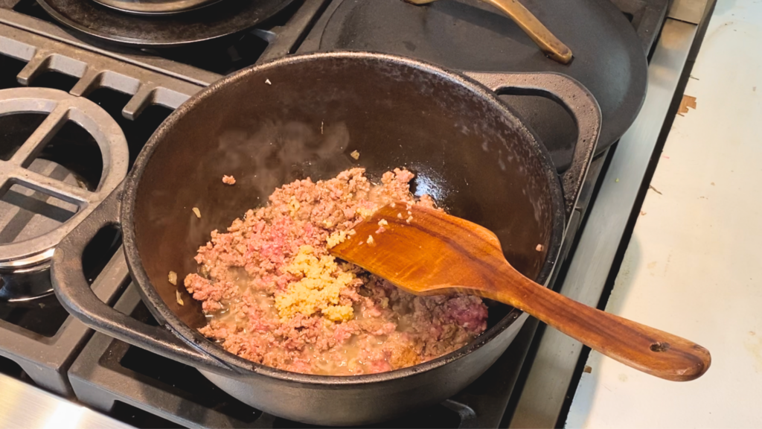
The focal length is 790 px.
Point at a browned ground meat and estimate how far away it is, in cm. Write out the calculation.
Location: (313, 335)
Edges: (199, 255), (484, 328)
Apparent span = √((484 − 199)² + (328 − 255)²) = 294 px
True span ≈ 20.3 cm
Depth = focal length × true span / apparent span = 790 × 20.3 / 294 = 54.5 cm
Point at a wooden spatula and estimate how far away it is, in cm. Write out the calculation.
Location: (491, 275)
Edges: (357, 226), (705, 370)
Apparent span = √((705 − 357)² + (370 − 226)²) = 377 px
True span ≈ 22.5 cm
Depth = focal length × true span / apparent span = 790 × 22.5 / 377 = 47.1 cm
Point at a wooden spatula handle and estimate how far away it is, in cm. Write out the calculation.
Location: (607, 331)
Edges: (481, 292), (705, 369)
Apparent span = √((705 − 481)² + (369 − 292)²) = 237 px
True span ≈ 11.7 cm
Depth = focal length × true span / apparent span = 790 × 11.7 / 237 = 39.0 cm
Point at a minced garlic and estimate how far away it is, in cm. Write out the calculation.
Location: (315, 287)
Edges: (286, 269), (353, 312)
Apparent span = √((353 − 286)² + (312 − 269)²) = 80 px
True span ≈ 5.5 cm
Depth = focal length × true span / apparent span = 790 × 5.5 / 80 = 54.3 cm
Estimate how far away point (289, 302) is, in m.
0.536
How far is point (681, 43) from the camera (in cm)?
68.6
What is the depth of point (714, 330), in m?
0.546
